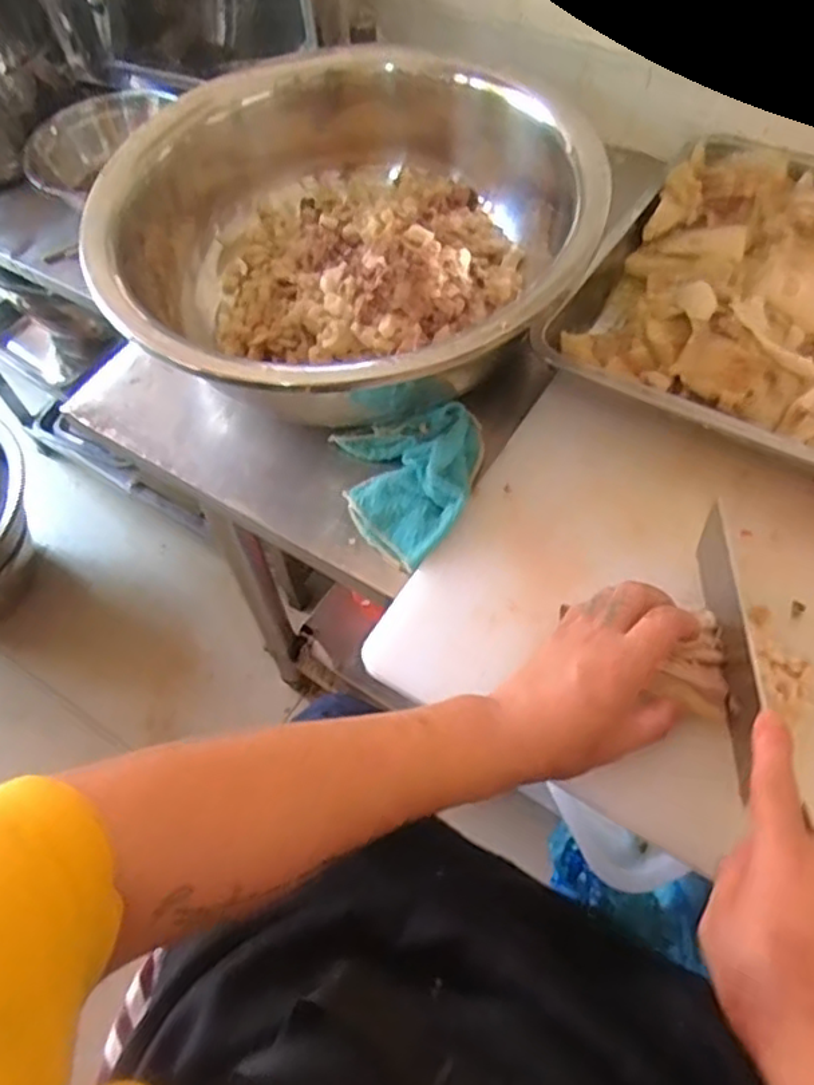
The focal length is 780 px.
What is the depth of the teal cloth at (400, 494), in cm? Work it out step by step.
Edges: (372, 425), (413, 572)
Real size ≈ 12.2 cm
Size in the image = √((413 - 372)² + (572 - 425)²) = 153 px
Distance = focal length × real size / size in the image = 780 × 12.2 / 153 = 62.2 cm
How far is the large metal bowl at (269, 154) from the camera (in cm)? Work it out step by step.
Edges: (79, 220), (608, 220)
Real size ≈ 45.1 cm
Size in the image = 608 - 79 = 529 px
Distance = focal length × real size / size in the image = 780 × 45.1 / 529 = 66.5 cm
